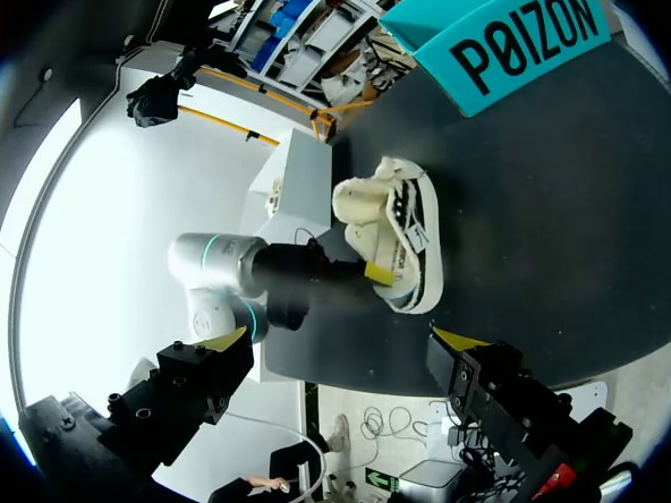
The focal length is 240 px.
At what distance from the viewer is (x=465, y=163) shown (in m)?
0.309

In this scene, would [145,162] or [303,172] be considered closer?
[303,172]

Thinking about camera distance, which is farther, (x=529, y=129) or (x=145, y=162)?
(x=145, y=162)

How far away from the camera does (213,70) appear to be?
1430 millimetres

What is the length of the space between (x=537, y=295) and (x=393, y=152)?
0.379m

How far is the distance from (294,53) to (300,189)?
6.271ft

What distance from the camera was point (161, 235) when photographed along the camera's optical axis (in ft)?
4.413

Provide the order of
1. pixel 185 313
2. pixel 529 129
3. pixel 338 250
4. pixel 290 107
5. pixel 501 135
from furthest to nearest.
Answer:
pixel 290 107 > pixel 185 313 > pixel 338 250 > pixel 501 135 > pixel 529 129

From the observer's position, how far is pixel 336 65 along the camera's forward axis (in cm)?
194.4

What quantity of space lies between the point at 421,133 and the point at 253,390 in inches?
69.15

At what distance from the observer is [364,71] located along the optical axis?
5.952ft

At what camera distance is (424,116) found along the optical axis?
398mm

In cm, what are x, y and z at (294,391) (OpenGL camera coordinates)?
(-32.4, -107.7, -160.1)

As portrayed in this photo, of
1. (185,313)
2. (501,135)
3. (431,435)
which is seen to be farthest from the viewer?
(185,313)

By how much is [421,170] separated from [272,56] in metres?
2.213

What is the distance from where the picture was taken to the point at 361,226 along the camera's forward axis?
34.6 centimetres

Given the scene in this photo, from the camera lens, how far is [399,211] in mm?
303

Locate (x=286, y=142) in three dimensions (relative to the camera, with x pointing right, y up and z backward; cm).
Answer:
(-14.8, 32.3, -64.7)

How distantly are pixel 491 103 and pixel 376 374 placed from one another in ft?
1.598

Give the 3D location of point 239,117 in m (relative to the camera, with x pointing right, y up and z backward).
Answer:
(-0.950, 1.315, -1.954)

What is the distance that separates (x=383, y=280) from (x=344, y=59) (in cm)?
255.3

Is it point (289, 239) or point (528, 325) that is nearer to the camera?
point (528, 325)

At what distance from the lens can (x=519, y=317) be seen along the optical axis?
8.09 inches
